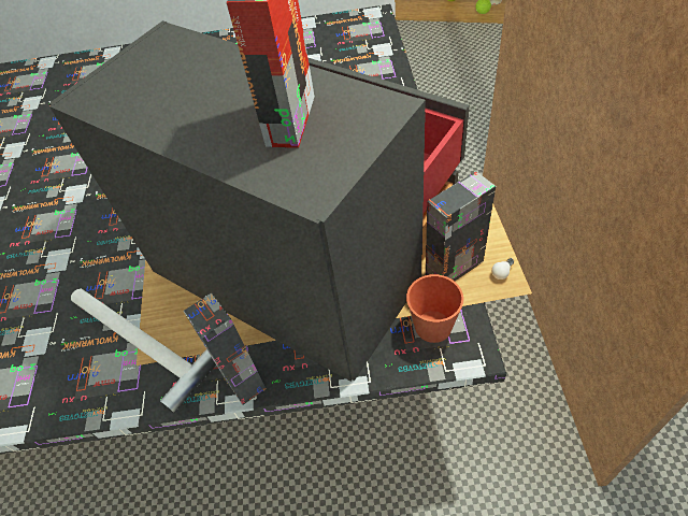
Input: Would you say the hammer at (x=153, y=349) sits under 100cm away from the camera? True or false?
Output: true
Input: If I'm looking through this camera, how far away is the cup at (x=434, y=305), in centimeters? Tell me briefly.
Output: 84.2cm.
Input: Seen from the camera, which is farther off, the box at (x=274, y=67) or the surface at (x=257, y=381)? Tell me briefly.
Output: The surface at (x=257, y=381), I'd say.
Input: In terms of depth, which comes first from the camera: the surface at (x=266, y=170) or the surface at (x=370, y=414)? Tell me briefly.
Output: The surface at (x=266, y=170) is nearer.
